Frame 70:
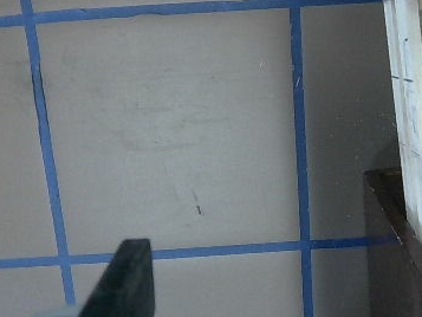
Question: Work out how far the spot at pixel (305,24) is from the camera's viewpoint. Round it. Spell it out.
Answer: Forty-nine centimetres

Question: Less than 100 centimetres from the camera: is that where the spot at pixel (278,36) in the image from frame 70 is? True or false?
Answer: True

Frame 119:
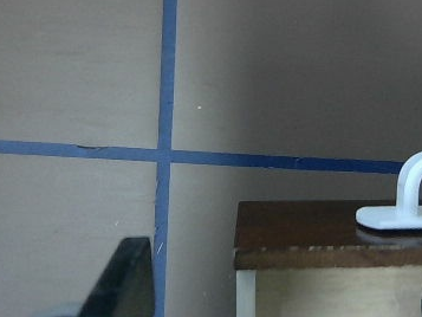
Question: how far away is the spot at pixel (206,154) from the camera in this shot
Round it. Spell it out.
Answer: Forty-two centimetres

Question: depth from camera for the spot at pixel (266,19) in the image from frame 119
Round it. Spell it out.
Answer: Thirty-eight centimetres

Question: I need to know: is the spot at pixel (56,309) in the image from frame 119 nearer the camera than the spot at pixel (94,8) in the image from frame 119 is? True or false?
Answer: False

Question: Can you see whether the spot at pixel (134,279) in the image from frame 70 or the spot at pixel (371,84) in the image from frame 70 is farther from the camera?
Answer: The spot at pixel (371,84) in the image from frame 70

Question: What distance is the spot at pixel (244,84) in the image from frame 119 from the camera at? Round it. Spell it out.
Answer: Forty centimetres

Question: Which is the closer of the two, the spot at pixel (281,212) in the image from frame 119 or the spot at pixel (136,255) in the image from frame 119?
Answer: The spot at pixel (136,255) in the image from frame 119

